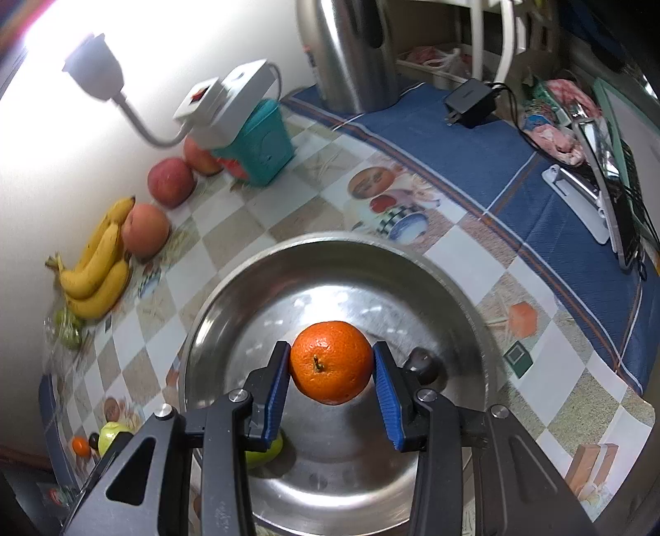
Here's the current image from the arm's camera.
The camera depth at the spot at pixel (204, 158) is 29 cm.
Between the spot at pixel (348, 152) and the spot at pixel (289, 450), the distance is 30 cm.
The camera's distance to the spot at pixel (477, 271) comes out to 18 cm.
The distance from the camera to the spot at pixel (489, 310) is 17 cm.
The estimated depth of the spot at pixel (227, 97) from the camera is 17 cm.
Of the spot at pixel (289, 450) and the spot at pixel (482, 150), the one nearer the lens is the spot at pixel (289, 450).
